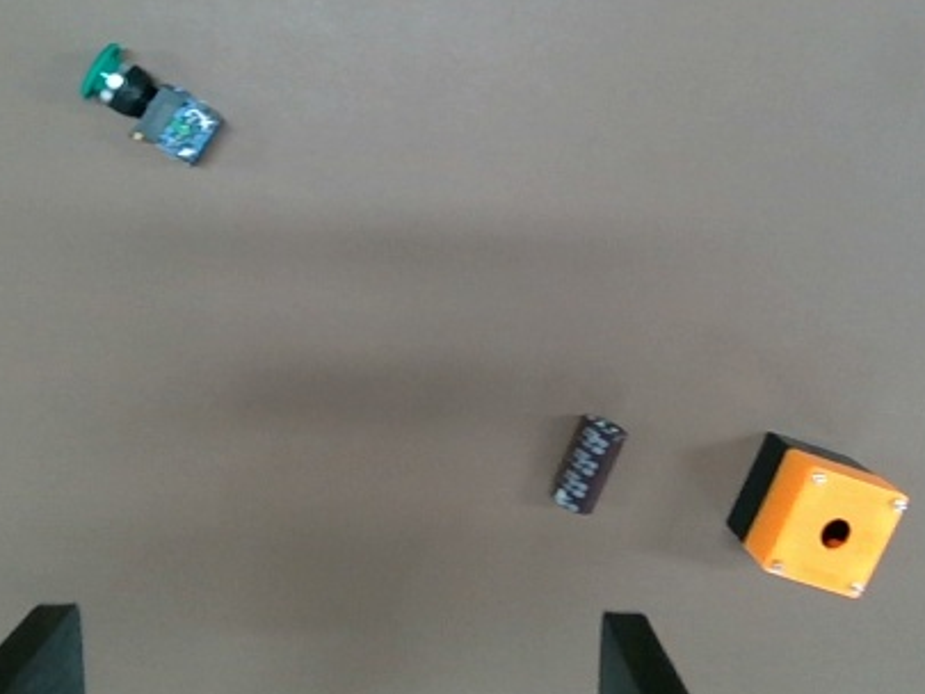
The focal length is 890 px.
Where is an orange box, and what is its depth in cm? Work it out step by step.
Position in the image: (818, 519)
Edge pixels: (789, 578), (838, 463)
Size in pixels = sqrt((838 - 789)^2 + (578 - 463)^2) = 125 px
True size ≈ 8.3 cm
Distance = focal length * true size / size in pixels = 890 * 8.3 / 125 = 59.1 cm
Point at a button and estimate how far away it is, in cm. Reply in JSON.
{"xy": [149, 101], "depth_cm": 51.8}
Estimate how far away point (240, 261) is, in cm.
56.5
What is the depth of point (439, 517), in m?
0.615
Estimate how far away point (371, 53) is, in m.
0.540
